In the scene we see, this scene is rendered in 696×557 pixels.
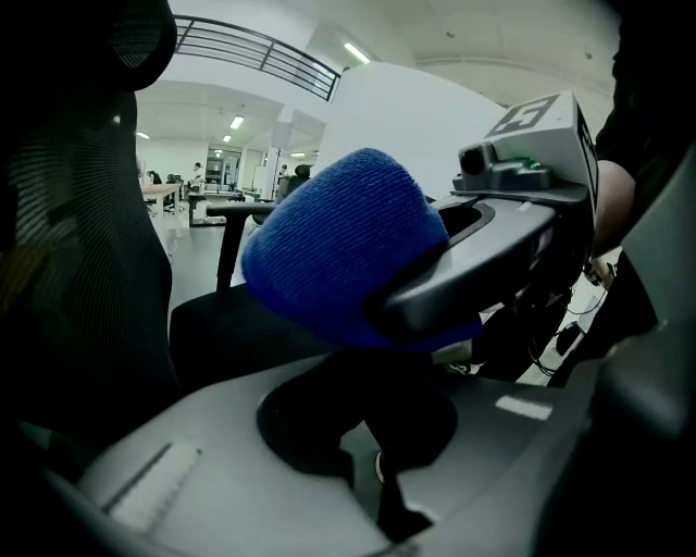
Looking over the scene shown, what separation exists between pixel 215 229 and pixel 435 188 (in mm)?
3352

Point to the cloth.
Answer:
(343,256)

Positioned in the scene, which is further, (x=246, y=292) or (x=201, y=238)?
(x=201, y=238)

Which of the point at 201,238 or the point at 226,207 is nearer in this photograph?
the point at 226,207

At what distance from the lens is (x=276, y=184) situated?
7.598 ft

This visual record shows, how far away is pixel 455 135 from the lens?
135.6 centimetres

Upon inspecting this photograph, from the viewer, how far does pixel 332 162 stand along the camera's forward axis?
2.71 m

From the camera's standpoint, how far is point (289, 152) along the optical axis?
19.244ft

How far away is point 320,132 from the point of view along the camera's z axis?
3371mm

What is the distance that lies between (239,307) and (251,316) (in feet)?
0.18

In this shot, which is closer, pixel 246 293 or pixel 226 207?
pixel 226 207

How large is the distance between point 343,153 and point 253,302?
2984 millimetres

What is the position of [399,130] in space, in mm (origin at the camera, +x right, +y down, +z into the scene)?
(669, -1960, 1771)

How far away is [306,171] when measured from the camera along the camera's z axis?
190.3cm

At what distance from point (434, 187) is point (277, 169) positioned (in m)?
2.29

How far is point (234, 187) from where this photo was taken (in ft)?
18.40

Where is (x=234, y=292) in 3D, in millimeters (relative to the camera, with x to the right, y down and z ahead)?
(-401, 64, 497)

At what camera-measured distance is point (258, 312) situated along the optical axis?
461 mm
